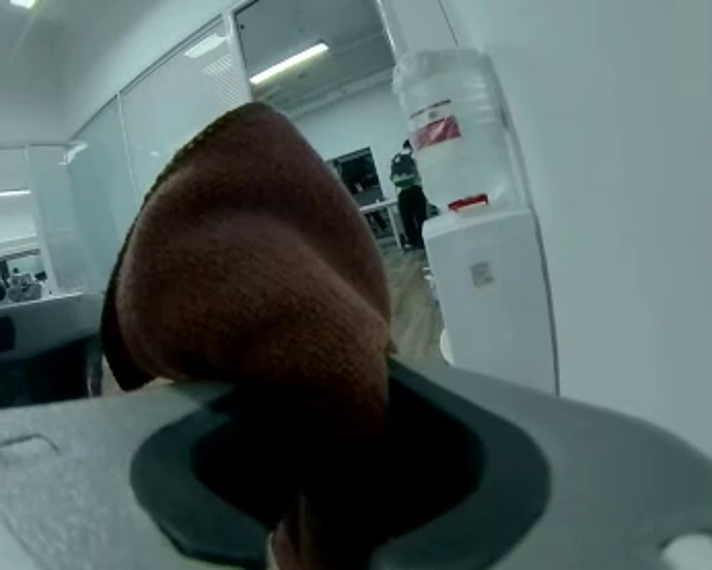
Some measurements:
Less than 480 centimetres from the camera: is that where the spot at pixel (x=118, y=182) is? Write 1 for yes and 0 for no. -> 1
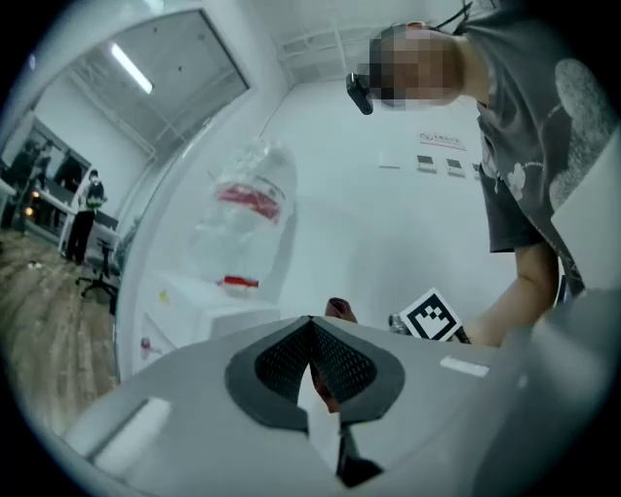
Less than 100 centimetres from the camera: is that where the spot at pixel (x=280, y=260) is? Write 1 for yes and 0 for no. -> 1
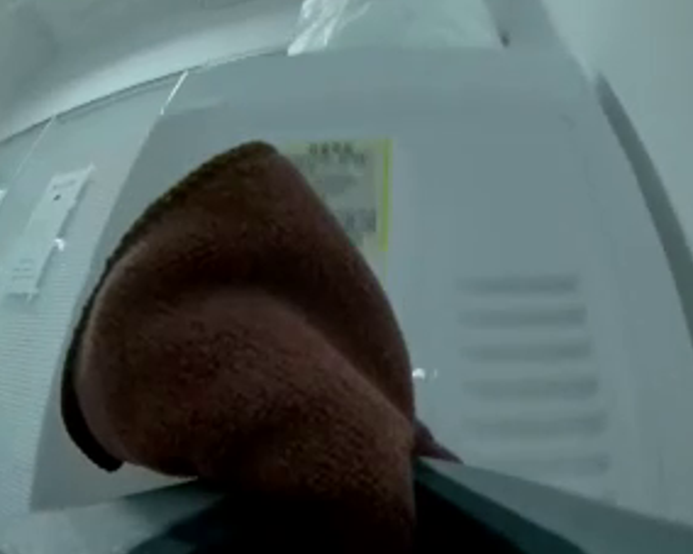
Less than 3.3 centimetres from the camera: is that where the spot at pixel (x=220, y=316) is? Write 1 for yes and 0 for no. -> 0
